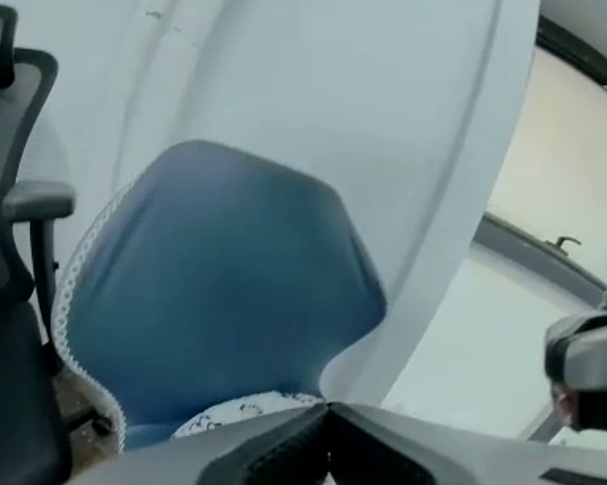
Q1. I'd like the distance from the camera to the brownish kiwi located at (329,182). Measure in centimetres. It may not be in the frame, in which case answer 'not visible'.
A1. not visible

Q2. Has the blue chair located at (220,283) got more than 20 cm of space between it and the camera? True or false? It may not be in the frame, in which case answer 'not visible'.
A2. True

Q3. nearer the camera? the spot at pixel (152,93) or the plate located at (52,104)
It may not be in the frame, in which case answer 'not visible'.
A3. not visible

Q4. What is the distance between the camera and the spot at pixel (514,248), in centimetres?
A4. ~62.5 cm

Q5. Give me the depth of the spot at pixel (196,356). Measure in centimetres.
A5. ~28.0 cm

